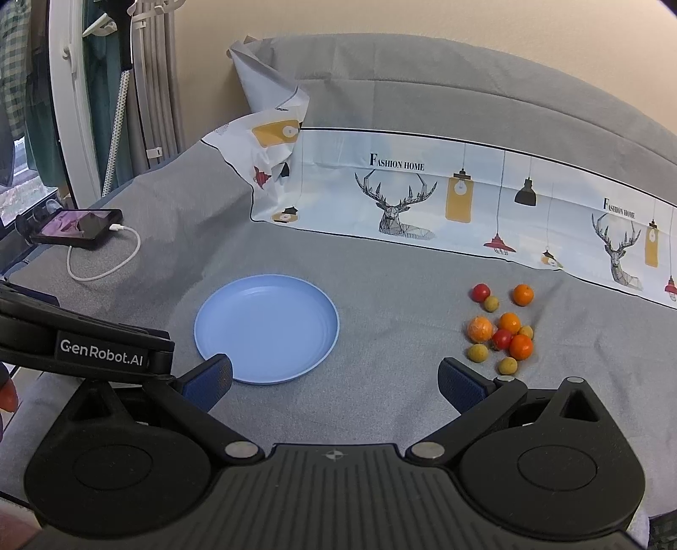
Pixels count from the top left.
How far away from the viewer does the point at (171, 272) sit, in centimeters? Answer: 42.4cm
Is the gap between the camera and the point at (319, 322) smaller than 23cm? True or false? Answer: False
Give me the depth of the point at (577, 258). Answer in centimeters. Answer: 59.7cm
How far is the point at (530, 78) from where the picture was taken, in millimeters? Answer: 508mm
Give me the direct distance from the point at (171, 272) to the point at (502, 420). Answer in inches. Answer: 18.1in
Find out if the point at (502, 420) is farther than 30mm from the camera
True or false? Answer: True
